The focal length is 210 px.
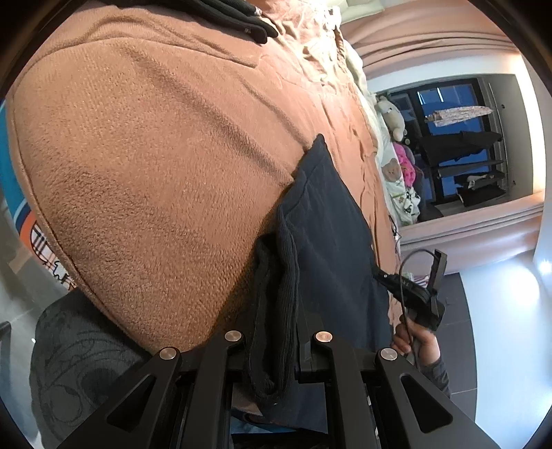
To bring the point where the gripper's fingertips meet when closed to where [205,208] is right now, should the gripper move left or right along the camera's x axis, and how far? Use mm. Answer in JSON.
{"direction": "left", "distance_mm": 34}

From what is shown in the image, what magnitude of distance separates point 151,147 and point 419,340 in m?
0.455

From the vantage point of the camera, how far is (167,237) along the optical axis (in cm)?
8.0

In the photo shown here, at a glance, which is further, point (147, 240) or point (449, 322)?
point (449, 322)

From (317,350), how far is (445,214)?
9.218 ft

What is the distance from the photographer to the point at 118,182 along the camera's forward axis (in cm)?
6.2

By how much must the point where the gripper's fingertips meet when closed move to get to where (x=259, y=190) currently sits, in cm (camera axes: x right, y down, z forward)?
(-1.1, -6.7, 0.6)

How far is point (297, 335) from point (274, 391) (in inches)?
1.02

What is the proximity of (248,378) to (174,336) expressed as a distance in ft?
0.118

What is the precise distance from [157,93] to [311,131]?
0.780 feet

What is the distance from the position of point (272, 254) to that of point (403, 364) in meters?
0.090

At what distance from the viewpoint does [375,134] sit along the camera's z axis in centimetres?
88.0

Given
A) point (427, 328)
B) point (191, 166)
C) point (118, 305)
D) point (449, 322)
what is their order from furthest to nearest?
point (449, 322)
point (427, 328)
point (191, 166)
point (118, 305)

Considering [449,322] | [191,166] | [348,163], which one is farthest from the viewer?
[449,322]

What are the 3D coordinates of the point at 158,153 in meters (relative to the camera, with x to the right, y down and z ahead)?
(-0.052, -0.038, 0.078)

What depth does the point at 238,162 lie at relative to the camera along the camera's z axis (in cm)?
12.3

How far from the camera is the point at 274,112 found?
0.186 m

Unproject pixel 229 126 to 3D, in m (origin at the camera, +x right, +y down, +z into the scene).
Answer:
(-0.030, -0.072, 0.120)

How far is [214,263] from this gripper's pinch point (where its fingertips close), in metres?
0.050

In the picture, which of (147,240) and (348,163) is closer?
(147,240)

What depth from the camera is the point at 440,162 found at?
1527mm

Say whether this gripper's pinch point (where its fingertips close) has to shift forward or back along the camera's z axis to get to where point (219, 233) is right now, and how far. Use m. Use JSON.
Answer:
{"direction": "back", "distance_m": 0.026}

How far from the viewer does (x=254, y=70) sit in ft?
0.567

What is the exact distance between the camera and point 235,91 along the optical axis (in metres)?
0.136

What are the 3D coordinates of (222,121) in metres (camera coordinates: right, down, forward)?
(-0.034, -0.074, 0.115)

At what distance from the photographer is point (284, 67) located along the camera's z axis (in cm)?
26.2

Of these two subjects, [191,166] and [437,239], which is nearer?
[191,166]
